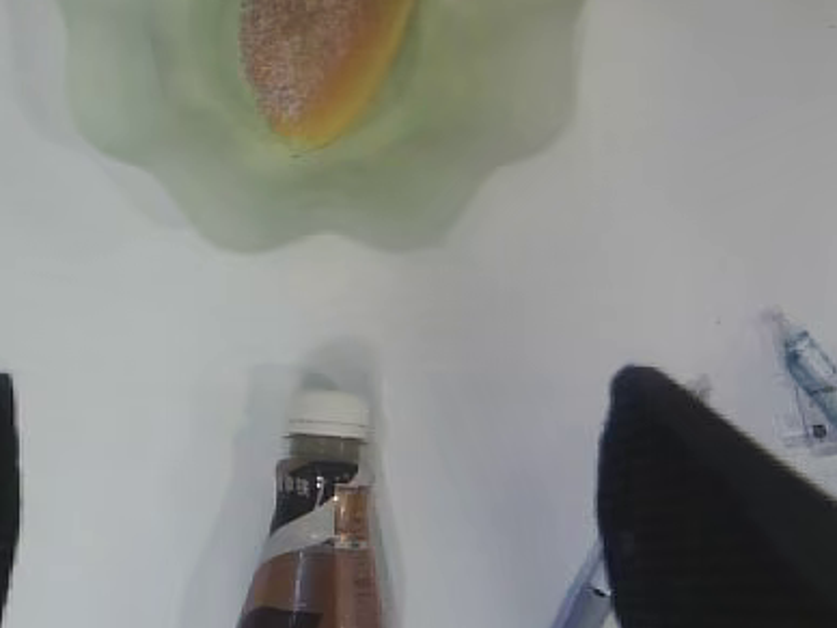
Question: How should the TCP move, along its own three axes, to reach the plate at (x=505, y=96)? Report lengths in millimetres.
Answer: right: 87; down: 61; forward: 330

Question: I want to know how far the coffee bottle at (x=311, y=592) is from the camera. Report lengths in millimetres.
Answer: 382

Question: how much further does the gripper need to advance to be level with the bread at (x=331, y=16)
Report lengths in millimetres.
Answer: 306

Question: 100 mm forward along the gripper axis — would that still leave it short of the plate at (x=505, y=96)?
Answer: yes

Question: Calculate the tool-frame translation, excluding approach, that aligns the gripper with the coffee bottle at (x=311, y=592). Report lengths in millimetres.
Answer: right: 4; down: 207

